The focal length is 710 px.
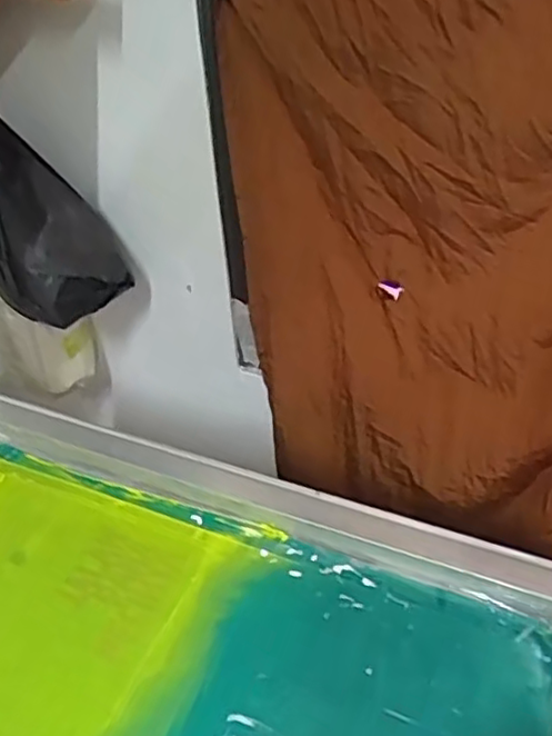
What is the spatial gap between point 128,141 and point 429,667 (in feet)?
1.933

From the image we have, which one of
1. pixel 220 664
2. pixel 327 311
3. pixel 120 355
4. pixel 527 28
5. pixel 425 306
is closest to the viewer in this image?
pixel 527 28

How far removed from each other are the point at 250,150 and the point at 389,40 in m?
0.206

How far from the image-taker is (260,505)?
2.065ft

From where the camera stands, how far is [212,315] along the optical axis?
0.893 meters

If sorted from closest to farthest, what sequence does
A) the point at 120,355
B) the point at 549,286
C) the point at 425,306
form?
1. the point at 549,286
2. the point at 425,306
3. the point at 120,355

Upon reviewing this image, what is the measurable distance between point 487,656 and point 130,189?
597 mm

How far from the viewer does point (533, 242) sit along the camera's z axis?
0.595 meters

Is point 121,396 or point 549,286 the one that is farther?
point 121,396

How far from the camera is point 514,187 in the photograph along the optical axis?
0.568m

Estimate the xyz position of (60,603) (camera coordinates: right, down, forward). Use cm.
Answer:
(-18.0, 19.6, 59.3)

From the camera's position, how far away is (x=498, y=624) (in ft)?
1.799

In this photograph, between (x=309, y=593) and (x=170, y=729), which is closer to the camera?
(x=170, y=729)

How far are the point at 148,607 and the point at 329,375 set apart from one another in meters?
0.353

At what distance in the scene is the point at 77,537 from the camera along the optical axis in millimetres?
645

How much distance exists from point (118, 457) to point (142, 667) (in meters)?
0.206

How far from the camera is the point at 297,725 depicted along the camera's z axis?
502mm

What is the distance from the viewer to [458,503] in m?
0.761

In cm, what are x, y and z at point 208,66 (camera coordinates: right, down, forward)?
(-6.4, -28.4, 67.7)

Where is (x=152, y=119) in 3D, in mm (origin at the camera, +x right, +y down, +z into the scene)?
(-127, -256, 741)

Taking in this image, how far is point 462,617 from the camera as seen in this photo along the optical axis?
1.829 feet

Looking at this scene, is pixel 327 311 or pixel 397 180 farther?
pixel 327 311

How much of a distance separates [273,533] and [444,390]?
23.9cm
